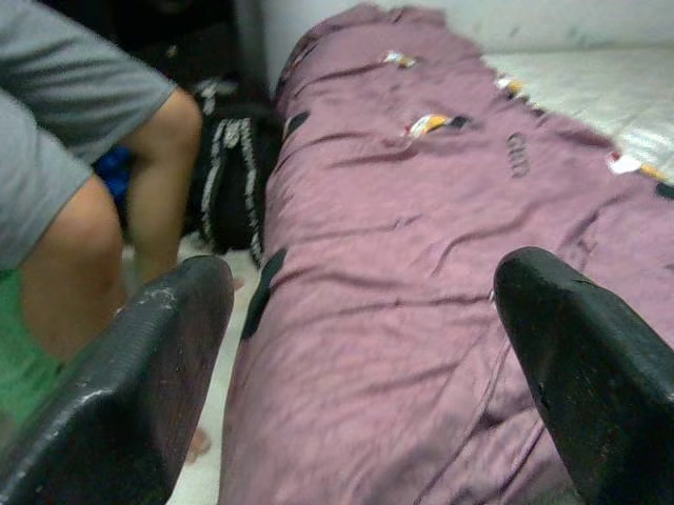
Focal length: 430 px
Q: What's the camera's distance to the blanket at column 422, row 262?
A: About 40.9 cm.
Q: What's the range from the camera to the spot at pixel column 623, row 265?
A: About 35.2 cm.
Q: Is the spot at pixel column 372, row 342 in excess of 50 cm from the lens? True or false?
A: False.
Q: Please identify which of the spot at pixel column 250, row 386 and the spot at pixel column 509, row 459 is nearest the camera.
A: The spot at pixel column 509, row 459.
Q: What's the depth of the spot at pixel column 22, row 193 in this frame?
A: About 46.3 cm.
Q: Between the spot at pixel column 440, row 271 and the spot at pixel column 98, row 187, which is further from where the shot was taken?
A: The spot at pixel column 98, row 187.
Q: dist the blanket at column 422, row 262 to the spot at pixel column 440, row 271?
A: About 2.1 cm.
